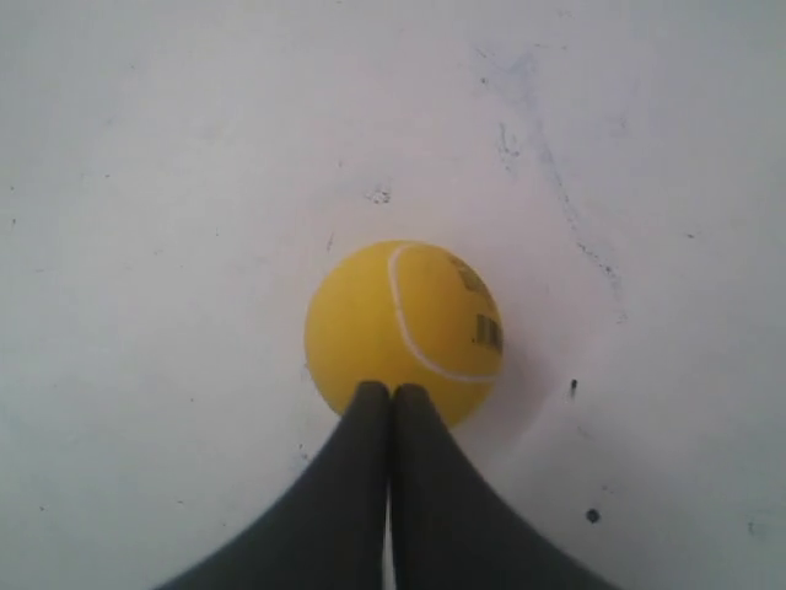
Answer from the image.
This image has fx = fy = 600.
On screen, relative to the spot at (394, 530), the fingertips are higher.
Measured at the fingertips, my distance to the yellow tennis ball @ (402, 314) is 4.0 centimetres.
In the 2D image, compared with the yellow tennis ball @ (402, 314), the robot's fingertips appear lower.
